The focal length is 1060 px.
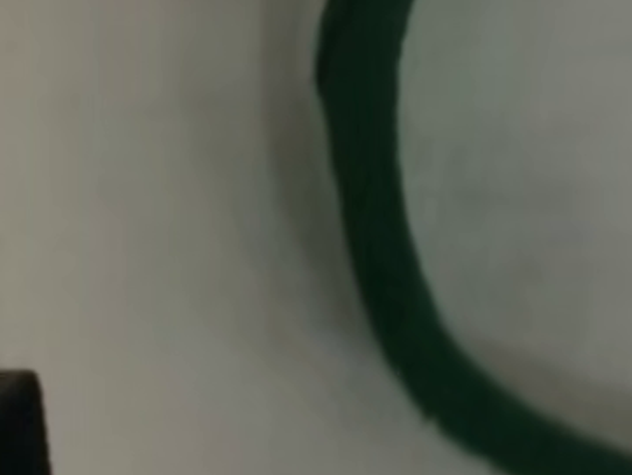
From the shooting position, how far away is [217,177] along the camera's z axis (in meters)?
0.218

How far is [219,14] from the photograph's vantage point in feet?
0.684

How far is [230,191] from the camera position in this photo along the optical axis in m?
0.218

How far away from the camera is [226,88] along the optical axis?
8.37 inches
